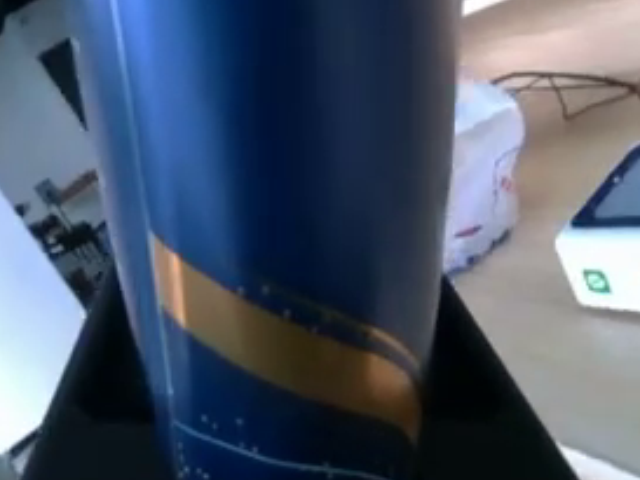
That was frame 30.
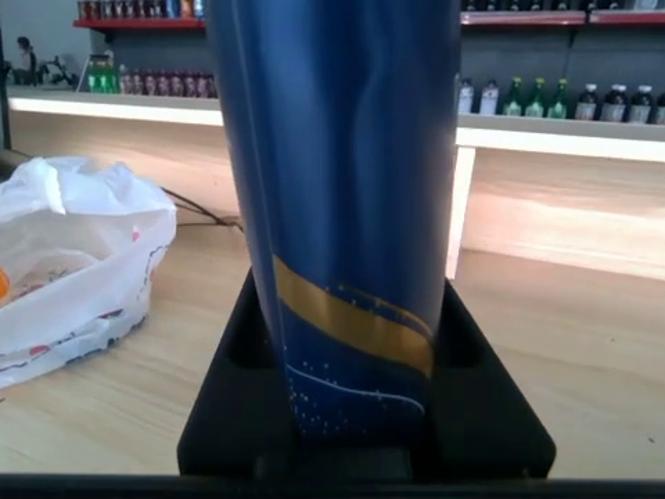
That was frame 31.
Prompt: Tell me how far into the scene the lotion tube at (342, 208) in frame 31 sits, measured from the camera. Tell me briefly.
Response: 53 millimeters.

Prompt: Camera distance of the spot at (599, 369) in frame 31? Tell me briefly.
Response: It's roughly 377 millimeters from the lens.

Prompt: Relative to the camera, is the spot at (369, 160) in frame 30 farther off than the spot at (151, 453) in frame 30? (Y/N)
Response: N.

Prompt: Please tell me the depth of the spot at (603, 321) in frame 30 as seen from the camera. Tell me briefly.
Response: About 499 millimeters.

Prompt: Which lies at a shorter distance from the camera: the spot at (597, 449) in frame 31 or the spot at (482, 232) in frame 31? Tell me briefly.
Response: The spot at (597, 449) in frame 31 sits closer.

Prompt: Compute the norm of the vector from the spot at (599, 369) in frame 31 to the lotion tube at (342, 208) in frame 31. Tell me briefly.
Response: Close to 401 millimeters.

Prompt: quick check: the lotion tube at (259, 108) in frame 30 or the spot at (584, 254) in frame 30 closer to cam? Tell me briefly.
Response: The lotion tube at (259, 108) in frame 30, it seems.

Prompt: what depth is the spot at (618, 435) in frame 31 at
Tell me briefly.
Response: The camera is 313 millimeters from the spot at (618, 435) in frame 31.

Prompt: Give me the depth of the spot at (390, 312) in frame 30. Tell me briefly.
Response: It's 62 millimeters away.

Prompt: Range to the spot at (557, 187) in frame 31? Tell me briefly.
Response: Around 518 millimeters.

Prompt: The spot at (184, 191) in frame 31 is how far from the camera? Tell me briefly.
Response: The camera is 713 millimeters from the spot at (184, 191) in frame 31.

